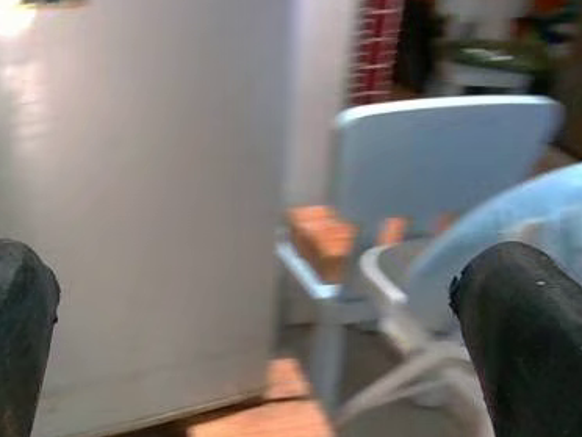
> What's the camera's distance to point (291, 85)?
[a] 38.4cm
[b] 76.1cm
b
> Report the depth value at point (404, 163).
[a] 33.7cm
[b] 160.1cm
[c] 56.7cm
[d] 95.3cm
d
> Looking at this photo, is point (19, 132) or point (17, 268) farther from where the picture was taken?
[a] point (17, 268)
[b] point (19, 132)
b
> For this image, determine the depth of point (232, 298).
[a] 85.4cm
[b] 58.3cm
a
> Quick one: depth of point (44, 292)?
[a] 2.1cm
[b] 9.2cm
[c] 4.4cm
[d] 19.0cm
b
